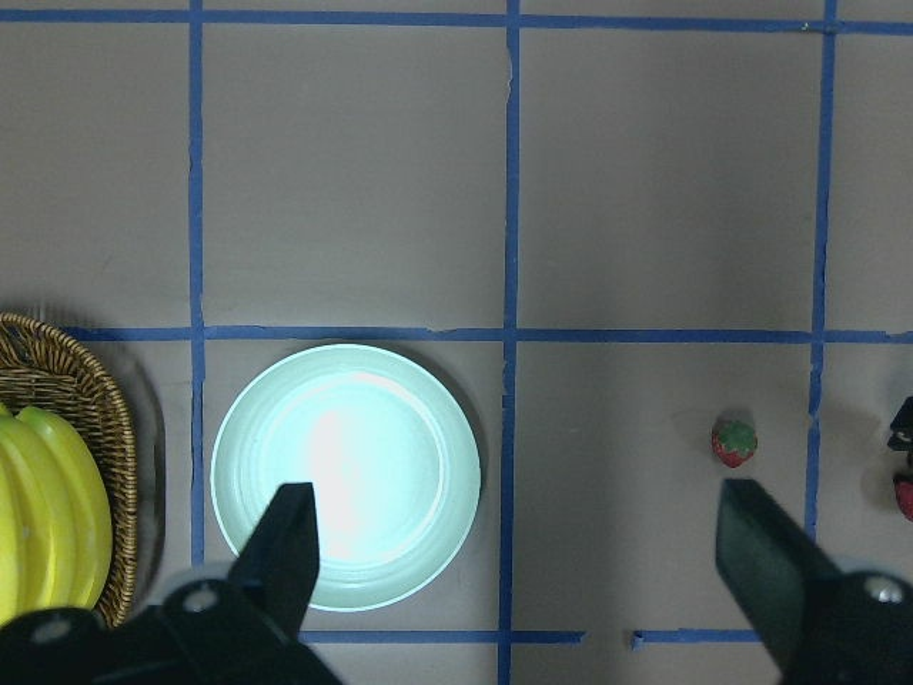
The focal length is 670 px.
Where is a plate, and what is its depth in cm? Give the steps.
Position in the image: (350, 420)
Edge pixels: (239, 397), (458, 550)
Size in pixels = √((458 − 239)² + (550 − 397)²) = 267 px
Actual size ≈ 19.9 cm
Depth = focal length × actual size ÷ size in pixels = 670 × 19.9 ÷ 267 = 49.9 cm
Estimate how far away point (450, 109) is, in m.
0.504
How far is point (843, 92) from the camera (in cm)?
51.0
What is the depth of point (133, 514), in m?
0.479
